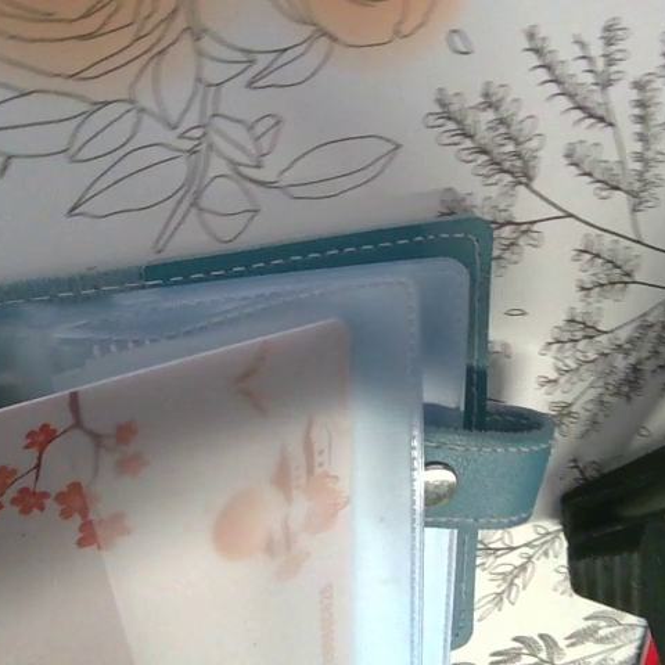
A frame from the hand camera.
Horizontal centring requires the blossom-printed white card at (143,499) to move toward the right.
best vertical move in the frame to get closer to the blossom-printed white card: up
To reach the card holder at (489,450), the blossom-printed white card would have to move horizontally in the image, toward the right.
